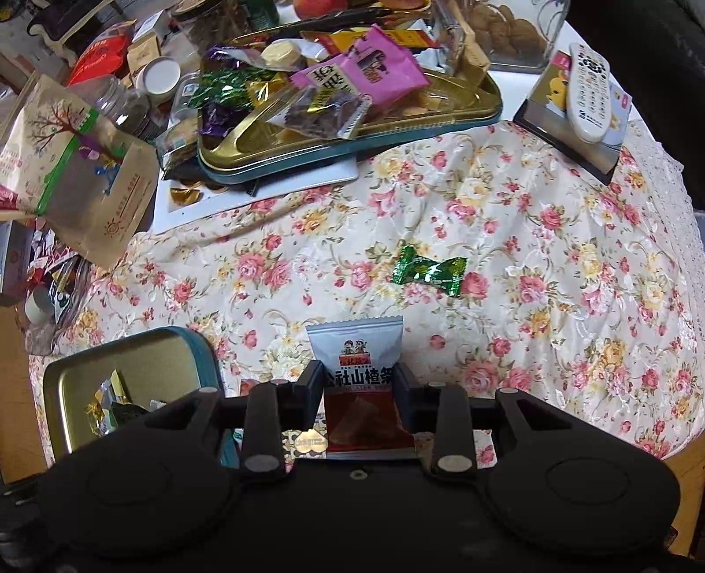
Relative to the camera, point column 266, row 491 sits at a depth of 0.049 m.
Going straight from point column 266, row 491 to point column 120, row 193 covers 0.357 m.
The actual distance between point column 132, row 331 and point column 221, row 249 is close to 0.142 m.
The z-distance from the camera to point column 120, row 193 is 0.273 m.
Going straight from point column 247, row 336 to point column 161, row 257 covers 0.120 m.
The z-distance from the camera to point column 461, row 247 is 0.261 m.
